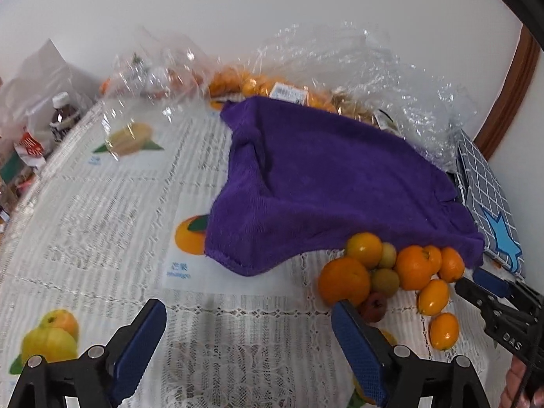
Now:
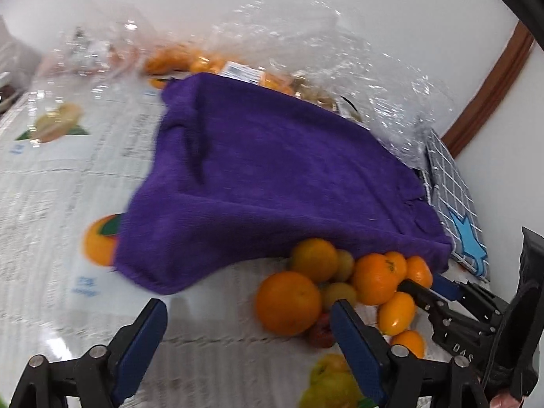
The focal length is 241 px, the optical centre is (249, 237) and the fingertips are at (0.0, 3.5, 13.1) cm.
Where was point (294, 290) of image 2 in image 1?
[348, 273]
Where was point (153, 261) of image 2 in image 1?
[239, 249]
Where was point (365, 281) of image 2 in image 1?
[406, 268]
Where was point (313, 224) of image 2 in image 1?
[362, 221]
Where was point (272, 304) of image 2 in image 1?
[331, 285]
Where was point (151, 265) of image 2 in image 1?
[237, 253]
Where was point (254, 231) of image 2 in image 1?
[317, 226]
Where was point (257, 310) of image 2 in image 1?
[319, 290]
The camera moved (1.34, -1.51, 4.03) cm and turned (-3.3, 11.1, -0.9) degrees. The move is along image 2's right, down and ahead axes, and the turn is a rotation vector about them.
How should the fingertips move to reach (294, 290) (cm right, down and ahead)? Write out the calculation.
Match in image 1: (348, 273)
Lens distortion: small
With the camera's turn undone = (348, 273) rotated by (3.3, -11.1, 0.9) degrees = (296, 258)
Parallax in y = 258 - 290 = -32 px
Pixels from centre = 258 - 237 = 21 px
Depth = (focal length * move down - pixels from centre * move ahead) / parallax = (241 * (-1.51) - 21 * 4.03) / (-32) = (-363.91 - 84.63) / (-32) = -448.54 / (-32) = 14.0 cm
Right of the camera = (x - centre x) * depth / focal length = (294 - 249) * 14.0 / 241 = 2.6 cm
Down from the camera = (y - centre y) * depth / focal length = (290 - 237) * 14.0 / 241 = 3.1 cm
From the fingertips = (right, down, depth) - fingertips = (2.6, 3.1, 14.0) - (0.0, 3.5, 13.1) = (2.6, -0.4, 0.9) cm
Between the fingers? maybe
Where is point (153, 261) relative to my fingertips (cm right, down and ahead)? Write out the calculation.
Match in image 1: (239, 249)
Lens distortion: too large to triangulate
Estimated depth ~ 12.8 cm
Right of the camera ~ -5.4 cm
Down from the camera ~ 1.3 cm
From the fingertips = (right, down, depth) - fingertips = (-5.4, 1.3, 12.8) - (0.0, 3.5, 13.1) = (-5.4, -2.2, -0.3) cm
Between the fingers? no
